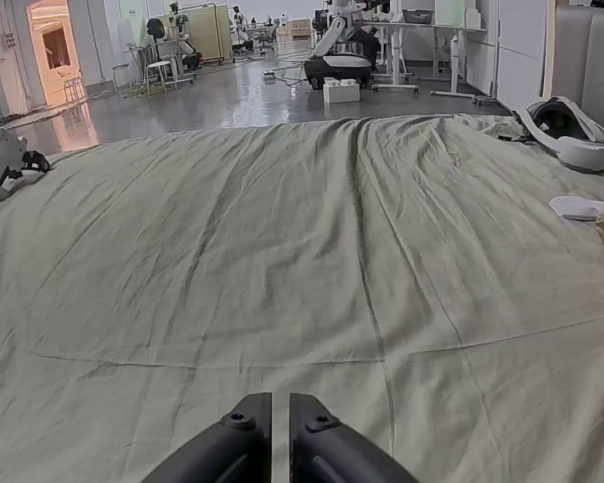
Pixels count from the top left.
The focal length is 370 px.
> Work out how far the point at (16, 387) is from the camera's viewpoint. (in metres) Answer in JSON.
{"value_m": 0.271}
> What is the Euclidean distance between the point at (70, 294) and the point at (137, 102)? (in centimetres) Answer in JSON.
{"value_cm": 497.6}
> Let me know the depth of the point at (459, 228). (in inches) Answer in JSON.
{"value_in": 18.2}
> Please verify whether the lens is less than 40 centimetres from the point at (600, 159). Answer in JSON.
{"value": false}
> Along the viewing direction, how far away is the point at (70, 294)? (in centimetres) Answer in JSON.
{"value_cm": 38.9}
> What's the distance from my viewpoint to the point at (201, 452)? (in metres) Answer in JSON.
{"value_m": 0.067}
